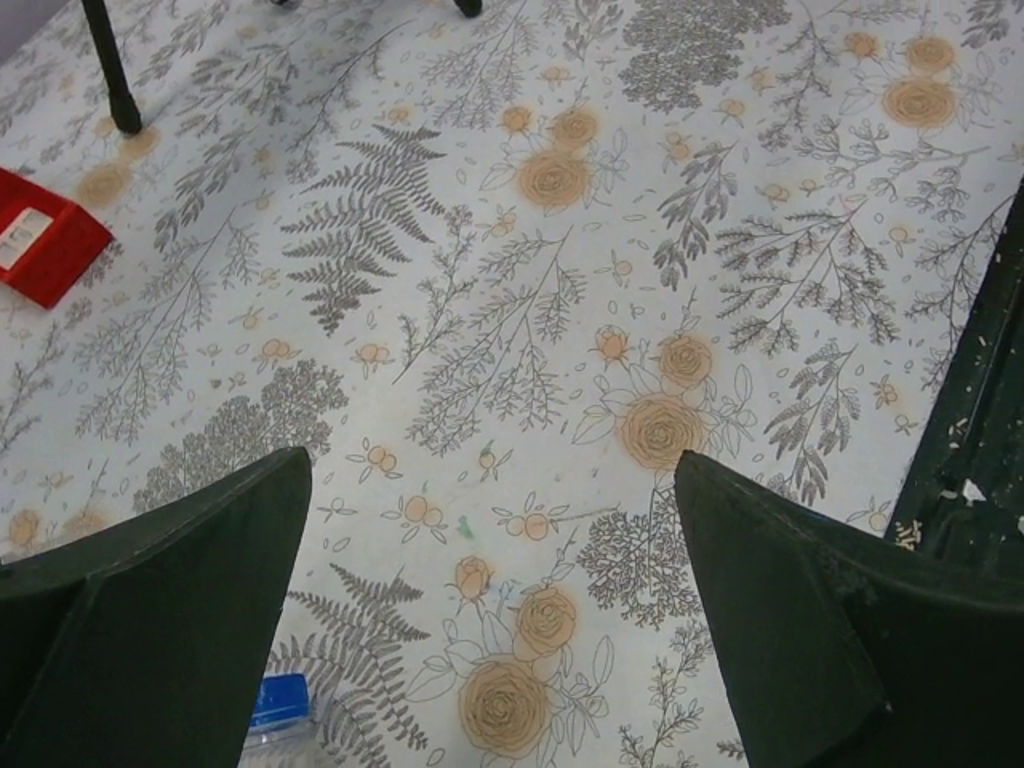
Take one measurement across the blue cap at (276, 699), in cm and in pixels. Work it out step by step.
Real span: about 1.7 cm
Endpoints: (274, 678), (280, 722)
Apparent span = sqrt((280 - 274)^2 + (722 - 678)^2) = 44 px
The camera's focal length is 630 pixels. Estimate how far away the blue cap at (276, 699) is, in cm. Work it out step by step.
Distance = focal length * real span / apparent span = 630 * 1.7 / 44 = 24.3 cm
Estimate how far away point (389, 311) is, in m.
0.361
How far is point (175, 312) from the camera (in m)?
0.381
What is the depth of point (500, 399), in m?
0.331
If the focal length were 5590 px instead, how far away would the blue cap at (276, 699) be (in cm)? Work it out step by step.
Distance = focal length * real span / apparent span = 5590 * 1.7 / 44 = 216.0 cm
